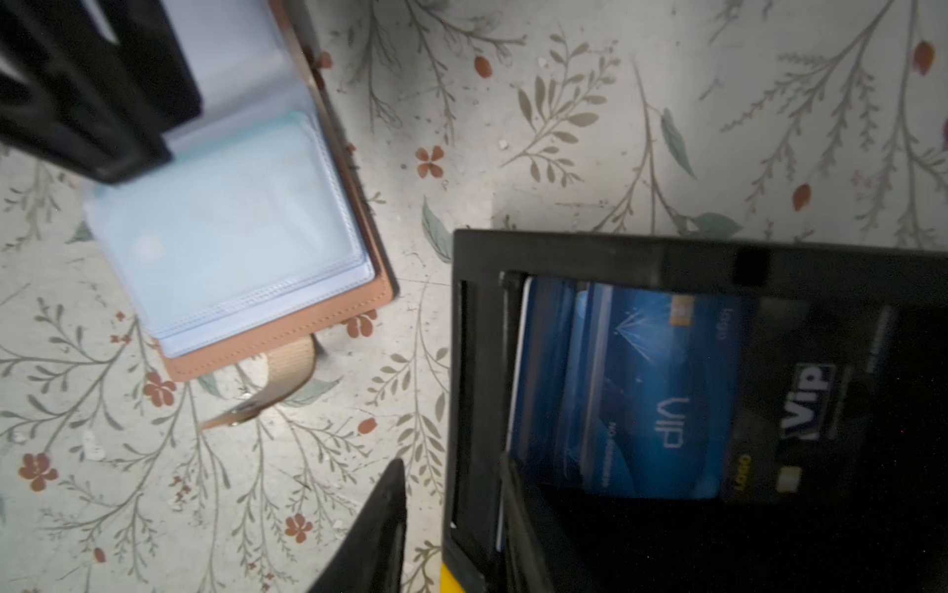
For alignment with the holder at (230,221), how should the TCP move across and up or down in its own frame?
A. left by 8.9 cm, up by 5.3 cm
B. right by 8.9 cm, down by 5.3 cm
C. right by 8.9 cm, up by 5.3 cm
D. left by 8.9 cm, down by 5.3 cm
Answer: A. left by 8.9 cm, up by 5.3 cm
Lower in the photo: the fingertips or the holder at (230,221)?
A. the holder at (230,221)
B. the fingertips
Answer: B. the fingertips
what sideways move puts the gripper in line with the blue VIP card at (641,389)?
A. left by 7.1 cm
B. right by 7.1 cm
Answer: B. right by 7.1 cm
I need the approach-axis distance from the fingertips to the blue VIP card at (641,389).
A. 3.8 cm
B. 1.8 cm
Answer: A. 3.8 cm
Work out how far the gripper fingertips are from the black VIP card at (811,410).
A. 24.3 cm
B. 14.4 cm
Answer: B. 14.4 cm
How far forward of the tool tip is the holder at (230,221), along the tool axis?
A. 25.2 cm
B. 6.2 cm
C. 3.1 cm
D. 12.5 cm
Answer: B. 6.2 cm
